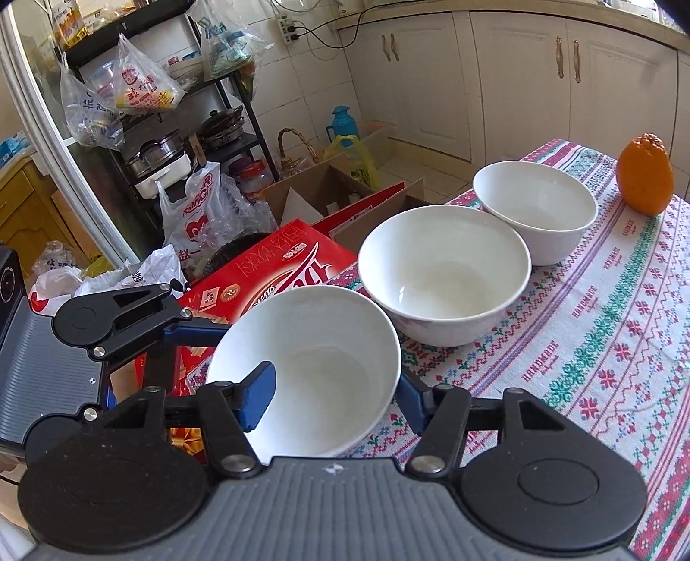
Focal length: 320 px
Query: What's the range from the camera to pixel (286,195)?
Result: 0.979 meters.
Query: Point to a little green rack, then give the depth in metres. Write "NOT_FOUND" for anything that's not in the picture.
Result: NOT_FOUND
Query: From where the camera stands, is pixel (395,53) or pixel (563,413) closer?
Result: Pixel (563,413).
